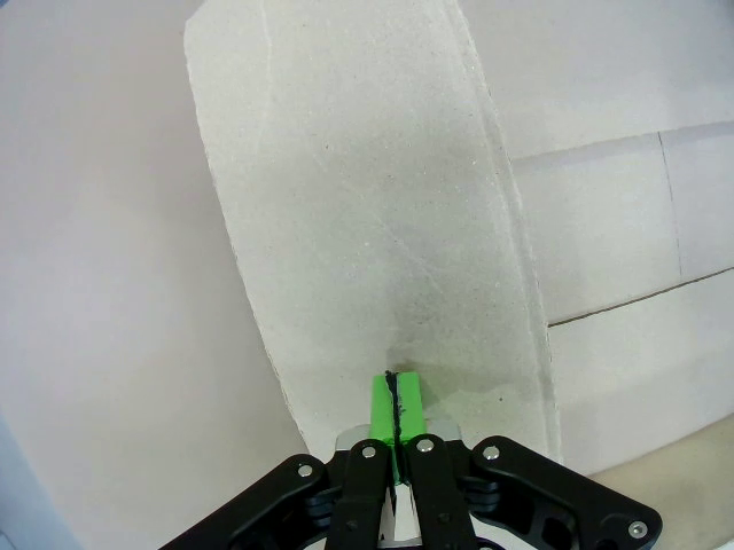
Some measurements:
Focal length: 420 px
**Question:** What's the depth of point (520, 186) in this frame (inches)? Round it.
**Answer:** 8 in.

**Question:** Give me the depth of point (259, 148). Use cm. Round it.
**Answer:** 15 cm.

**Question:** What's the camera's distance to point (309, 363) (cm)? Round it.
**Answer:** 17 cm.

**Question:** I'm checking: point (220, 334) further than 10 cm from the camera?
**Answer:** Yes.

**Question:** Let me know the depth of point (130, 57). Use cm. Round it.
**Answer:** 21 cm.

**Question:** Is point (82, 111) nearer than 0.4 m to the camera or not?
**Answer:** Yes.

